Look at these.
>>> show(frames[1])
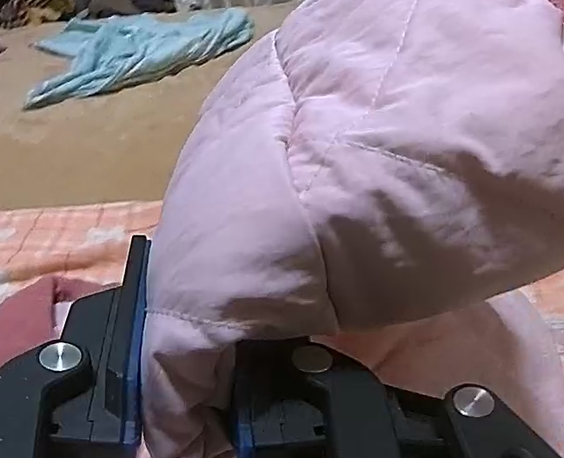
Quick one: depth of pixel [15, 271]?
502 mm

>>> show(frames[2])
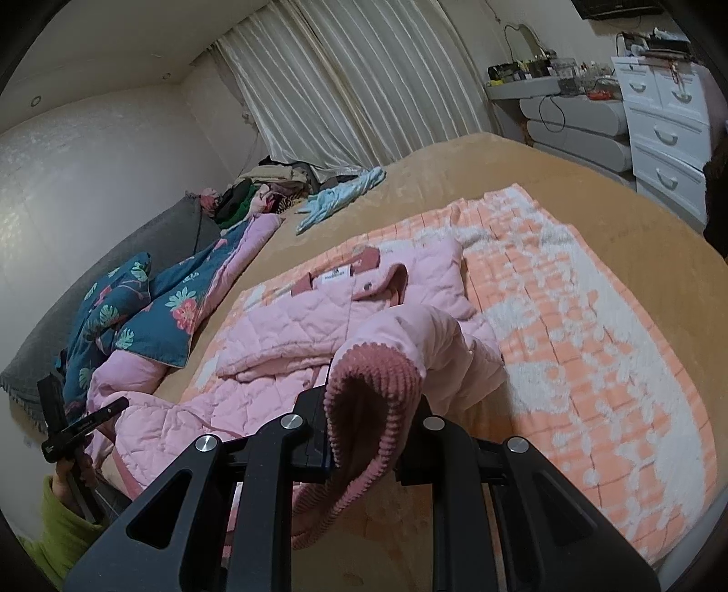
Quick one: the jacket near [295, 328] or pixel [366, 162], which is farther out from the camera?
pixel [366, 162]

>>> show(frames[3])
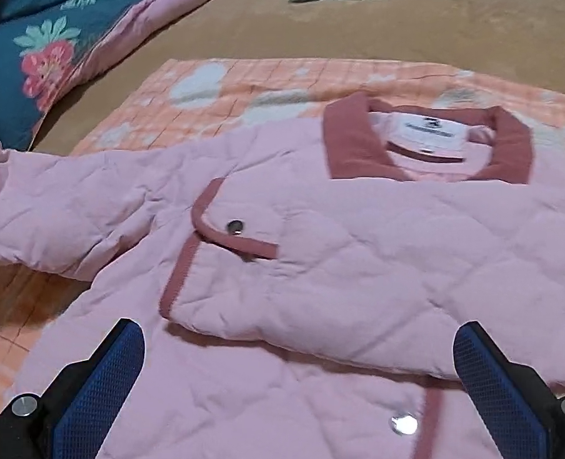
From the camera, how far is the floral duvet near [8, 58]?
502 mm

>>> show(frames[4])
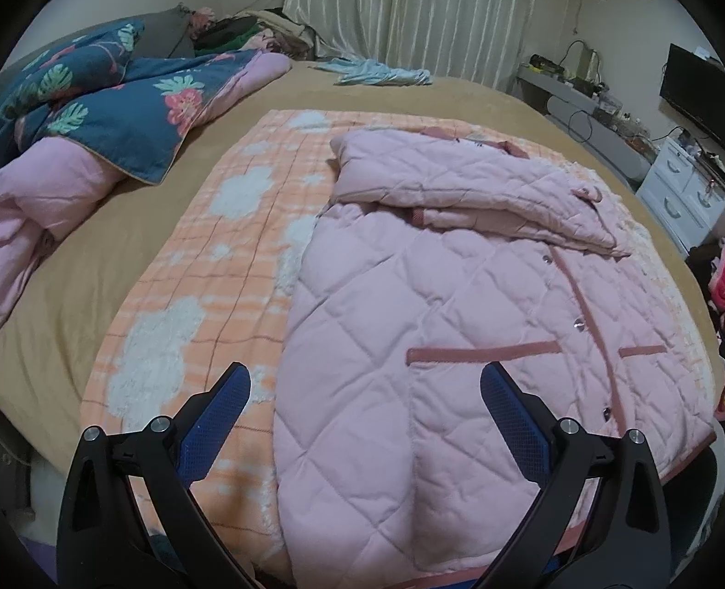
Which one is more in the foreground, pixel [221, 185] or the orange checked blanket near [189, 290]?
the orange checked blanket near [189, 290]

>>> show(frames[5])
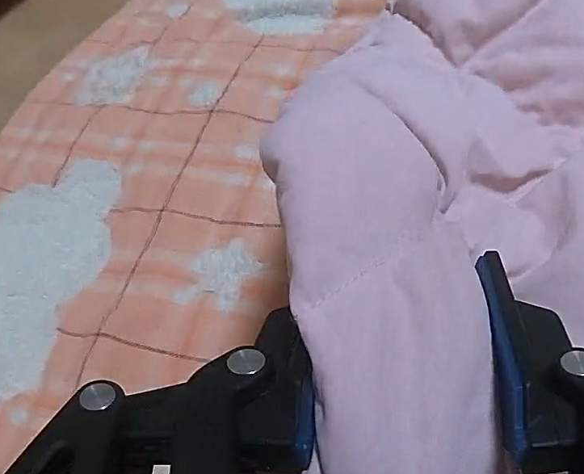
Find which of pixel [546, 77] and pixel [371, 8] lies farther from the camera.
pixel [371, 8]

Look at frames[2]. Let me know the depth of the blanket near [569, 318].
284 mm

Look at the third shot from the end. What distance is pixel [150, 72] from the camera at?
656 mm

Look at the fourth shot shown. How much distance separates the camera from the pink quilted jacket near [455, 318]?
215 mm

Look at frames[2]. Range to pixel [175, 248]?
1668 mm

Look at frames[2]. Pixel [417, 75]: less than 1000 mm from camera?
no

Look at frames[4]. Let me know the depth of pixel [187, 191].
376 mm

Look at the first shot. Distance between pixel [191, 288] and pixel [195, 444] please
29 mm

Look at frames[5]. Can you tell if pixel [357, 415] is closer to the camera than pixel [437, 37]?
yes

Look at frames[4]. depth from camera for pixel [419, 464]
154 mm

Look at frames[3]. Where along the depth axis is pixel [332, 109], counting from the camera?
408 mm

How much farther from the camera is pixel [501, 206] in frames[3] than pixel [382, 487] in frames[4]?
129 mm

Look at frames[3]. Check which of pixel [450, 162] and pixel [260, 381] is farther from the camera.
pixel [450, 162]

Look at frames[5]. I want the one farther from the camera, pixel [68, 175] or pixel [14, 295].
pixel [68, 175]

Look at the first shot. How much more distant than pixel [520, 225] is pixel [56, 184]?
589 mm

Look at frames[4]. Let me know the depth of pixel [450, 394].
175 mm

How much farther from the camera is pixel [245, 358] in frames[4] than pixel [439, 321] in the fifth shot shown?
110 mm

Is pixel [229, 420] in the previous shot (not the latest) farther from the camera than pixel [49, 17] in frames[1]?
no

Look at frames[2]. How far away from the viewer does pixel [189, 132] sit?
2229 mm

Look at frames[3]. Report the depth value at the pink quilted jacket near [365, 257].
256 mm

